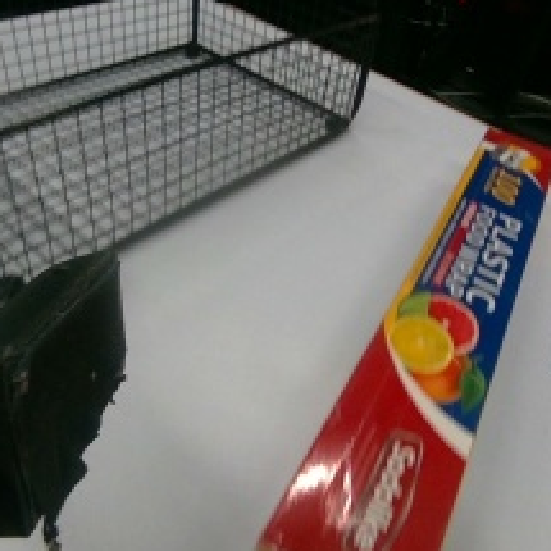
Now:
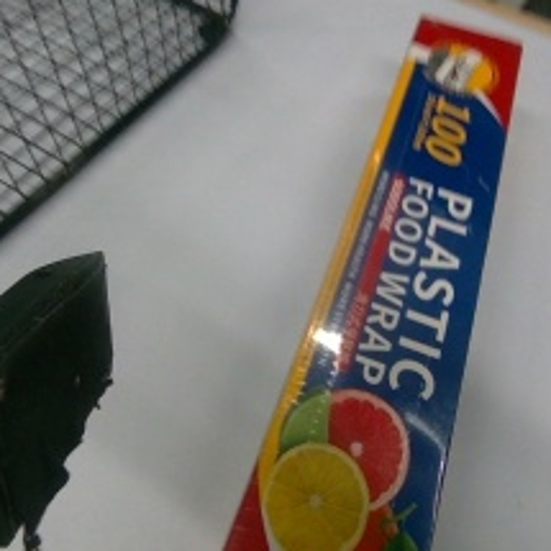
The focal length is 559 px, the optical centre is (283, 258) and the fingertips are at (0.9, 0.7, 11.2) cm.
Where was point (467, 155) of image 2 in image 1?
[519, 201]
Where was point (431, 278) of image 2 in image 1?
[494, 255]
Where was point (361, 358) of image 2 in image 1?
[448, 283]
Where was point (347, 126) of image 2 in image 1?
[426, 194]
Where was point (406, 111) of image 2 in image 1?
[479, 171]
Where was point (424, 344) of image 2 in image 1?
[489, 285]
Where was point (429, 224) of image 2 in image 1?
[493, 229]
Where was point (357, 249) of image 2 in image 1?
[446, 232]
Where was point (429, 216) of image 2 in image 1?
[493, 226]
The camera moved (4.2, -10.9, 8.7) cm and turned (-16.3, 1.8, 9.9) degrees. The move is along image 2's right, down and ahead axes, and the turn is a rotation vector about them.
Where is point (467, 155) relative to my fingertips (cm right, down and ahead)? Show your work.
Match in image 1: (519, 201)
Lens distortion: small
With the camera's turn undone = (519, 201) rotated by (16.3, -1.8, -9.9) degrees = (489, -9)
Disparity in y = -9 - 155 = -164 px
Pixels from centre = -9 - 258 = -267 px
Depth = (focal length * move down - pixels from centre * move ahead) / disparity = (559 * (-10.9) - (-267) * 8.7) / (-164) = (-6093.1 - (-2322.9)) / (-164) = -3770.2 / (-164) = 23.0 cm
Right of the camera = (x - centre x) * depth / focal length = (467 - 283) * 23.0 / 559 = 7.6 cm
Down from the camera = (y - centre y) * depth / focal length = (155 - 258) * 23.0 / 559 = -4.2 cm
From the fingertips = (right, down, depth) - fingertips = (7.6, -4.2, 23.0) - (0.9, 0.7, 11.2) = (6.7, -4.9, 11.8) cm
Between the fingers? no
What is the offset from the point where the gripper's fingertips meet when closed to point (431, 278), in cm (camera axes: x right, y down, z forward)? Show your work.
Match in image 1: (494, 255)
Lens distortion: small
With the camera's turn undone = (494, 255) rotated by (16.3, -1.8, -9.9) degrees = (467, 56)
Disparity in y = 56 - 278 = -222 px
Pixels from centre = 56 - 258 = -202 px
Depth = (focal length * move down - pixels from centre * move ahead) / disparity = (559 * (-10.9) - (-202) * 8.7) / (-222) = (-6093.1 - (-1757.4)) / (-222) = -4335.7 / (-222) = 19.5 cm
Right of the camera = (x - centre x) * depth / focal length = (431 - 283) * 19.5 / 559 = 5.2 cm
Down from the camera = (y - centre y) * depth / focal length = (278 - 258) * 19.5 / 559 = 0.7 cm
From the fingertips = (right, down, depth) - fingertips = (5.2, 0.7, 19.5) - (0.9, 0.7, 11.2) = (4.3, 0.0, 8.3) cm
Between the fingers? no
